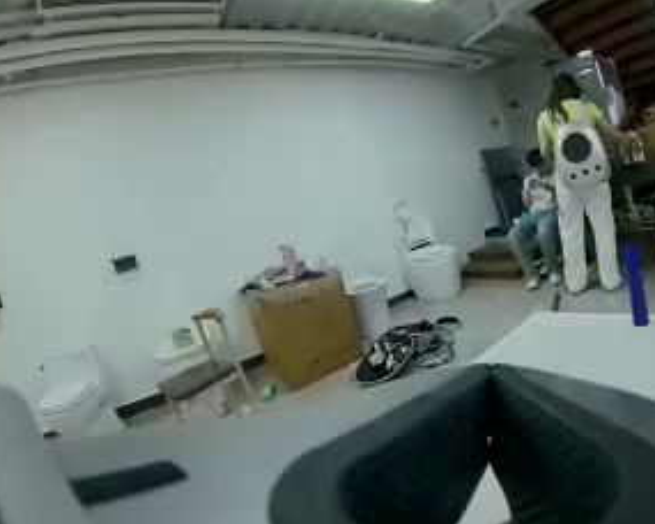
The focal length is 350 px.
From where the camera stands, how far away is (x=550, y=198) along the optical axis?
100.23 inches

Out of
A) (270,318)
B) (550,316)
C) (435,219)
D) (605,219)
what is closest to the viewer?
(550,316)

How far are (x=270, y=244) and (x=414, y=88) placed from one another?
2.339 m

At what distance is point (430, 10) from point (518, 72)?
1962 mm

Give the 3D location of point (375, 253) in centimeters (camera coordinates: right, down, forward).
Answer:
(45.8, -7.3, 346.3)

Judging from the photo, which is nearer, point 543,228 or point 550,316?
point 550,316

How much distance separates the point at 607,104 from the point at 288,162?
2968 mm

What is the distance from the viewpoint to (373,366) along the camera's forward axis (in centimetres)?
212.0

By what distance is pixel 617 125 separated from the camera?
2.104 m

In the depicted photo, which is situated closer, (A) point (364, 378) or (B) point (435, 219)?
(A) point (364, 378)

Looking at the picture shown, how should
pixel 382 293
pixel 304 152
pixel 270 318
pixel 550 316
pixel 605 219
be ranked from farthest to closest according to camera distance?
pixel 304 152
pixel 382 293
pixel 270 318
pixel 605 219
pixel 550 316

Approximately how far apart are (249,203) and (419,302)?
178.5 centimetres

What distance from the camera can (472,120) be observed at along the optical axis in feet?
12.851

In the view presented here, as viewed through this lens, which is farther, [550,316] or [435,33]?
[435,33]

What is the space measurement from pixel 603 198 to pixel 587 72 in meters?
1.550

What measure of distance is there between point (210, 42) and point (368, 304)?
2.360 m

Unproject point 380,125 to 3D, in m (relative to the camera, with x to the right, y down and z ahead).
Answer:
(0.479, -1.415, 3.478)

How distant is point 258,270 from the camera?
10.225 ft

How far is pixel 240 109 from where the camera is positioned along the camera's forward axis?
303.0cm

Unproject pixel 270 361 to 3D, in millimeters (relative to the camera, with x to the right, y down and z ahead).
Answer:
(-452, 746, 2824)

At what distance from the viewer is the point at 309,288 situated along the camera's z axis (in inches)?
96.43

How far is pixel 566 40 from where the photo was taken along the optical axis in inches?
104.91

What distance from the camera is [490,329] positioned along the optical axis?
7.260ft
